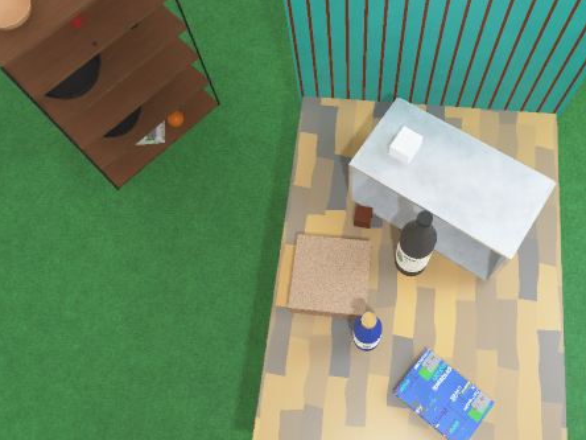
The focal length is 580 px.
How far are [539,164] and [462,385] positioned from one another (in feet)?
1.933

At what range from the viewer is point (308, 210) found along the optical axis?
1.451 metres

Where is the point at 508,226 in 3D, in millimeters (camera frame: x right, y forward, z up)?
(444, 1174, -14)

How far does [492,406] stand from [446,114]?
73.0 centimetres

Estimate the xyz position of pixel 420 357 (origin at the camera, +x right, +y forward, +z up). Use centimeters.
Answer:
(28.8, 130.2, -31.0)

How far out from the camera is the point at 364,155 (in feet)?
4.135

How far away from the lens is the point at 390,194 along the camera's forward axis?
143.4 cm

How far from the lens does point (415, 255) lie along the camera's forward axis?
47.62 inches

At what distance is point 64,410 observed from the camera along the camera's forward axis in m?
2.097

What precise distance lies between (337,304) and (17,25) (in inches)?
45.44

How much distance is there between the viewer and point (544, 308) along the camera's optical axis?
51.67 inches

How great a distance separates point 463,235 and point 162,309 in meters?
1.244

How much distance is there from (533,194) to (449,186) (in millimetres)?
174

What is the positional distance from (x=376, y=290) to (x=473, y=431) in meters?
0.365

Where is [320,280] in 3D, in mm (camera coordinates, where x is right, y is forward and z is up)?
(63, 1328, -139)

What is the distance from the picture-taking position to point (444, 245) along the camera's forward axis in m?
1.377

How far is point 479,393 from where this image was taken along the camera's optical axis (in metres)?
1.233

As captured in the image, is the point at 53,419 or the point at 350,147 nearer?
the point at 350,147

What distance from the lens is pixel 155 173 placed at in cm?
238.8
